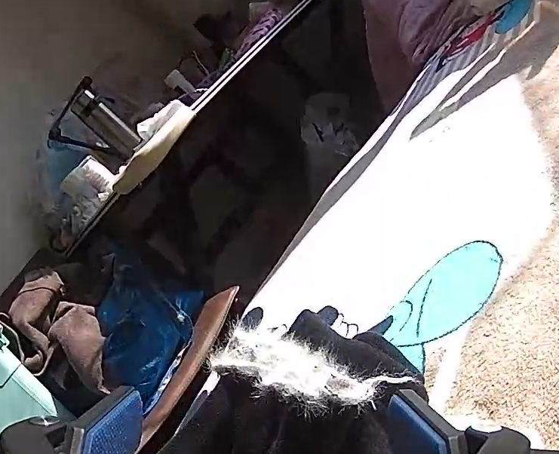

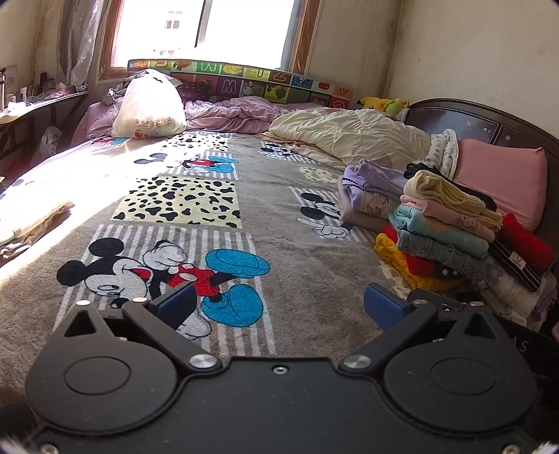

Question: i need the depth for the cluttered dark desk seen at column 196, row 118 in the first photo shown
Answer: 106.4 cm.

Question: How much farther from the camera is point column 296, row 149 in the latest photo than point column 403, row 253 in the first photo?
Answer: 76.3 cm.

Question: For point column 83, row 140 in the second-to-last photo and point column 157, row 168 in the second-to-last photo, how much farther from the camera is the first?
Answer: 30.6 cm.

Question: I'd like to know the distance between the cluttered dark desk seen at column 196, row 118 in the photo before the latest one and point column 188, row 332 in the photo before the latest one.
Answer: 41.4 cm.

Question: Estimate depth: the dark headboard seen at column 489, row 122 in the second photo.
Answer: 91.3 cm.

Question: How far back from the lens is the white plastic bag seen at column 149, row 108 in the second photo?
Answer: 104.5 cm.

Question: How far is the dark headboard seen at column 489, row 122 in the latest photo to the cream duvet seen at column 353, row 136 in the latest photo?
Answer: 75.8 cm.

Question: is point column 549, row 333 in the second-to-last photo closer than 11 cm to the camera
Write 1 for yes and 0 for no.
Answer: 0

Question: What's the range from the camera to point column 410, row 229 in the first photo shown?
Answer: 46.3 cm.

